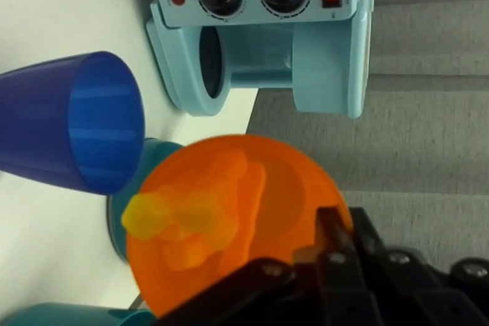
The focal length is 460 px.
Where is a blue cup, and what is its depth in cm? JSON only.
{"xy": [50, 119], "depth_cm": 22.5}
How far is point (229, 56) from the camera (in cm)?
57.1
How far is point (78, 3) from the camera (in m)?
0.348
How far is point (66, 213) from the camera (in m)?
0.347
